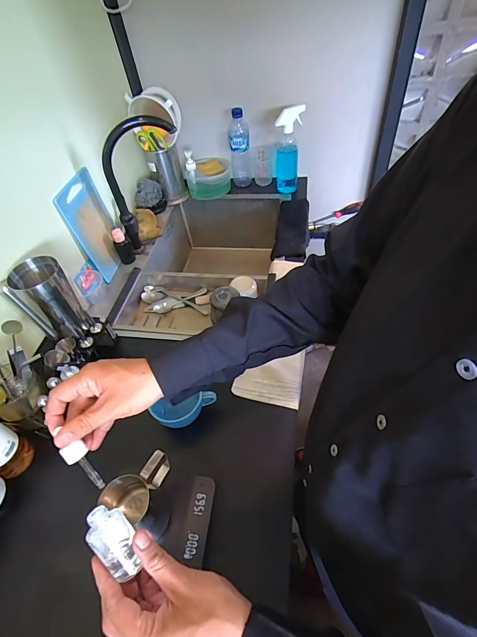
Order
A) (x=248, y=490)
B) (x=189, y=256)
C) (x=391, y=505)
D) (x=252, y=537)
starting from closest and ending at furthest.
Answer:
1. (x=391, y=505)
2. (x=252, y=537)
3. (x=248, y=490)
4. (x=189, y=256)

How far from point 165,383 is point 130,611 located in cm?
20.3

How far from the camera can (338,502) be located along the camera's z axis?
1.139ft

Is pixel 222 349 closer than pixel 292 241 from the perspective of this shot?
Yes

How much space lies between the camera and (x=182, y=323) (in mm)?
827

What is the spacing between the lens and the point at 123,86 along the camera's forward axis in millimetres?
977

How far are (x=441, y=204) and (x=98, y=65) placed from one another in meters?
0.982

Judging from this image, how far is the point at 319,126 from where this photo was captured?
105.0cm

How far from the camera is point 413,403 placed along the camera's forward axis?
0.745 feet

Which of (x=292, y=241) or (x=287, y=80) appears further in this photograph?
(x=287, y=80)

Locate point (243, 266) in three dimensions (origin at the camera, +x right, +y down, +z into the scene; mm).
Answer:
(21, -205, 1306)

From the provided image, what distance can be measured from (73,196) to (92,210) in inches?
2.30

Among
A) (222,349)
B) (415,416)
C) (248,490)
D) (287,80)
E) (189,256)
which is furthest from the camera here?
(189,256)

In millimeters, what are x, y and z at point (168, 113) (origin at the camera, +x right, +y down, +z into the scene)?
(-196, -576, 936)

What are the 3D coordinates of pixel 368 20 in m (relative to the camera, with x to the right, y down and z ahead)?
(0.384, -0.878, 0.981)

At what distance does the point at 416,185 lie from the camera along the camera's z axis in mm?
270

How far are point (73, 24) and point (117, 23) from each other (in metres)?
0.240

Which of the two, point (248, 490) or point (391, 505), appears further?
point (248, 490)

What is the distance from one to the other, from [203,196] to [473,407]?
1.076 metres

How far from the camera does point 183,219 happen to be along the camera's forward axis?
3.894 ft

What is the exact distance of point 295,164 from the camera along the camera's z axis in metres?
1.085

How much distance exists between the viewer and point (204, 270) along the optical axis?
135.2 cm

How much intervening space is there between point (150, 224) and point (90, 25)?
1.513 feet
